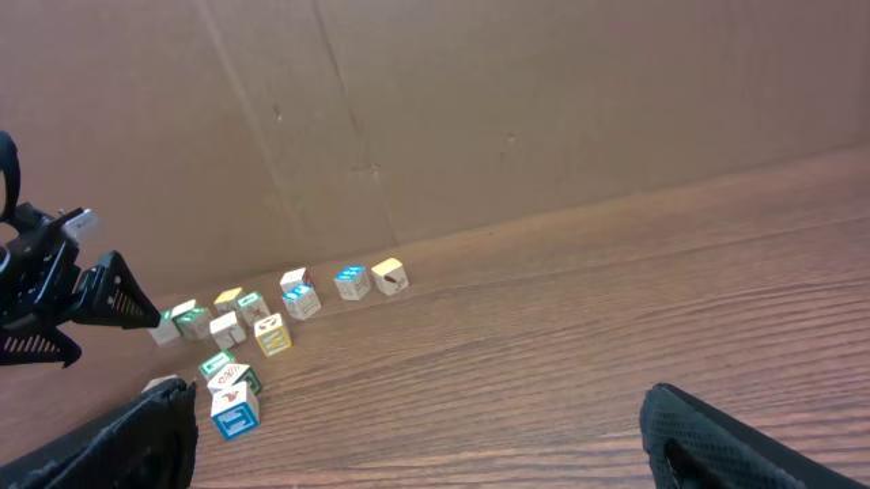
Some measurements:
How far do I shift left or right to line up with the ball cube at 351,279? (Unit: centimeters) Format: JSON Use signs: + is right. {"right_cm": -9.8}
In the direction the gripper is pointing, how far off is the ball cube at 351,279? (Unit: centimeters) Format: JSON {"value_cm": 38.9}
